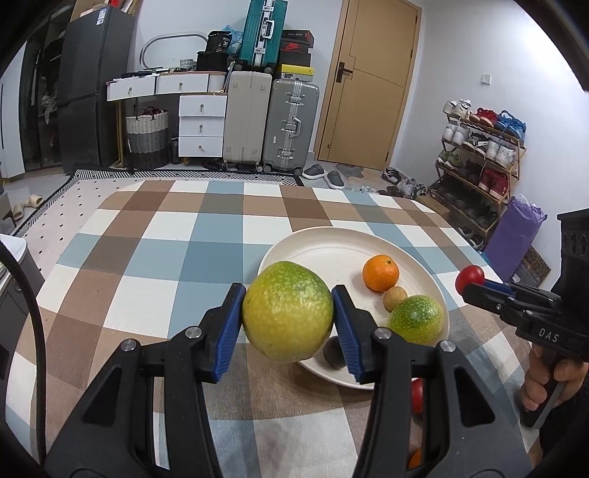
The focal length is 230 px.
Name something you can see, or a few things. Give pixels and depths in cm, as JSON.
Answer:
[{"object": "small tan fruit", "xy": [394, 297], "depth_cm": 19.2}, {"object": "cream plate", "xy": [331, 239], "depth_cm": 27.4}, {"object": "checked tablecloth", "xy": [165, 257], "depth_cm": 22.2}, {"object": "red fruit", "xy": [416, 395], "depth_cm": 10.5}, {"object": "large yellow-green fruit", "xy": [288, 311], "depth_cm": 9.1}]

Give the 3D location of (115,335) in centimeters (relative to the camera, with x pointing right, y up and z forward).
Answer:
(-14.5, -8.9, 13.2)

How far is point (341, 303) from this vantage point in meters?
0.101

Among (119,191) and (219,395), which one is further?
(119,191)

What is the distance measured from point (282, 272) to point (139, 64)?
2318 mm

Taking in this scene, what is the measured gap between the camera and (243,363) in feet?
0.483

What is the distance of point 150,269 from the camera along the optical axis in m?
0.203

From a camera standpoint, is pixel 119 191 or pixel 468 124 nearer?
pixel 119 191

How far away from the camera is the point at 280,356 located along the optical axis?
0.092 meters

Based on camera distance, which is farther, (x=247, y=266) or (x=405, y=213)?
(x=405, y=213)

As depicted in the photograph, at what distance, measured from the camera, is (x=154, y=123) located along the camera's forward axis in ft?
4.247

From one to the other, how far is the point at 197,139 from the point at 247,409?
1699mm

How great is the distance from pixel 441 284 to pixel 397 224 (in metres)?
0.149

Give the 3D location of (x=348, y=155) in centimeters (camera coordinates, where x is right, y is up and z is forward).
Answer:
(64.4, 79.6, 227.2)

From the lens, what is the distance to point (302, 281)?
0.102m

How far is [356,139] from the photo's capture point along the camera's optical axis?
2179 millimetres

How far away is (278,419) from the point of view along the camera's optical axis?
0.371 ft

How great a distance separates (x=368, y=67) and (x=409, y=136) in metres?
0.871
